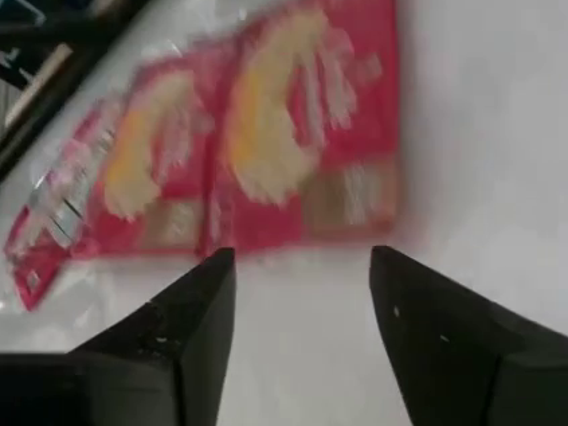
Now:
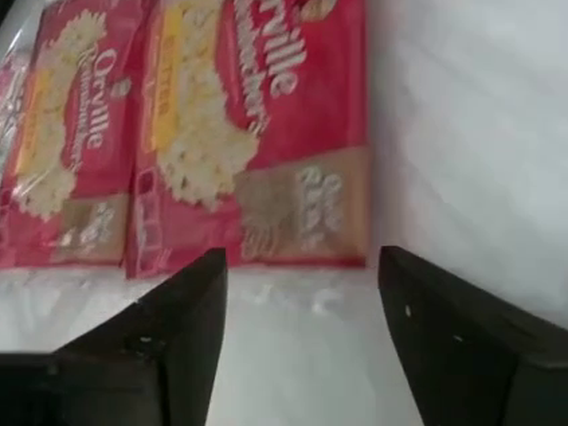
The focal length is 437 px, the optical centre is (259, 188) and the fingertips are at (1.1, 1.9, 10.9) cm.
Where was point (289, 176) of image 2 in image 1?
[341, 176]
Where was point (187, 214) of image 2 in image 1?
[259, 208]
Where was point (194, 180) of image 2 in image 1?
[265, 185]
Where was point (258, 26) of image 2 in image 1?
[320, 79]
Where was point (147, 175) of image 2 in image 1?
[224, 183]
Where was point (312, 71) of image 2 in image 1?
[361, 108]
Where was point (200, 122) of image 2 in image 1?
[272, 145]
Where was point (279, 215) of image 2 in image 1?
[332, 202]
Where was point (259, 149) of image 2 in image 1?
[319, 159]
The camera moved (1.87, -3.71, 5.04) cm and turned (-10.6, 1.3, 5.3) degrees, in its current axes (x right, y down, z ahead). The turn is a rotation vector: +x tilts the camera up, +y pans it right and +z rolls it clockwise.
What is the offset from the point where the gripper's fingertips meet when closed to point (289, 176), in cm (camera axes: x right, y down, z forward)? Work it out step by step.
In image 1: (341, 176)
Lens distortion: small
Corrected for the turn = (341, 176) rotated by (10.6, -1.3, -5.3) degrees = (327, 87)
Disparity in y = 87 - 176 = -89 px
Pixels from centre = 87 - 188 = -101 px
Depth = (focal length · move down - pixels from centre · move ahead) / disparity = (437 · (-3.71) - (-101) · 5.04) / (-89) = (-1621.27 - (-509.04)) / (-89) = -1112.23 / (-89) = 12.5 cm
Right of the camera = (x - centre x) · depth / focal length = (289 - 259) · 12.5 / 437 = 0.9 cm
Down from the camera = (y - centre y) · depth / focal length = (176 - 188) · 12.5 / 437 = -0.3 cm
From the fingertips = (right, down, depth) - fingertips = (0.9, -0.3, 12.5) - (1.1, 1.9, 10.9) = (-0.2, -2.2, 1.6) cm
Would the fingertips close on that exact spot? no
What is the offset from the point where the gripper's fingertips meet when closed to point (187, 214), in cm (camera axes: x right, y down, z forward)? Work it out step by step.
In image 1: (259, 208)
Lens distortion: small
Corrected for the turn = (259, 208) rotated by (10.6, -1.3, -5.3) degrees = (247, 127)
Disparity in y = 127 - 214 = -87 px
Pixels from centre = 127 - 188 = -61 px
Depth = (focal length · move down - pixels from centre · move ahead) / disparity = (437 · (-3.71) - (-61) · 5.04) / (-87) = (-1621.27 - (-307.44)) / (-87) = -1313.83 / (-87) = 15.1 cm
Right of the camera = (x - centre x) · depth / focal length = (187 - 259) · 15.1 / 437 = -2.5 cm
Down from the camera = (y - centre y) · depth / focal length = (214 - 188) · 15.1 / 437 = 0.9 cm
From the fingertips = (right, down, depth) - fingertips = (-2.5, 0.9, 15.1) - (1.1, 1.9, 10.9) = (-3.6, -1.0, 4.2) cm
Would the fingertips close on that exact spot? no
